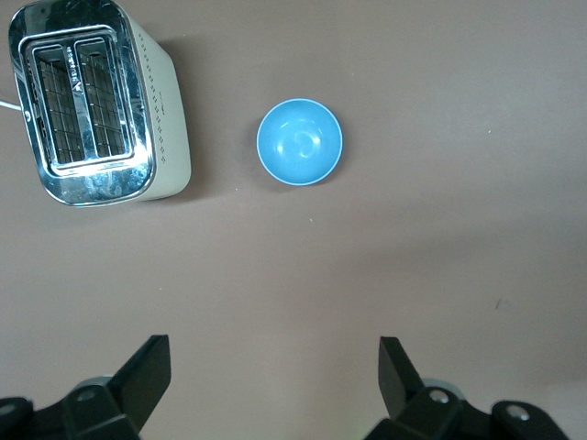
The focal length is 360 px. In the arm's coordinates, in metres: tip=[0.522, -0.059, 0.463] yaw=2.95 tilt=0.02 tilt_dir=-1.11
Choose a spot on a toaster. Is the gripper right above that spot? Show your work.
Toaster: pixel (96, 82)
Where the gripper would land: (294, 240)
Offset right in the image ≈ -0.245 m
Offset up in the image ≈ 0.227 m
Image right, in the arm's axes = (cos(yaw), sin(yaw)) = (cos(2.95), sin(2.95)) = (-0.982, 0.190)
Image up, in the arm's axes = (-sin(yaw), cos(yaw)) = (-0.190, -0.982)
Move = offset right · image right + offset up · image up = -0.245 · (-0.982, 0.190) + 0.227 · (-0.190, -0.982) = (0.197, -0.269) m
Goal = tip + move = (0.522, -0.059) + (0.197, -0.269) = (0.719, -0.328) m
Distance to move = √(0.197² + (-0.269)²) = 0.333 m
Lined up (within 0.02 m)? 0.333 ≥ 0.02, so no
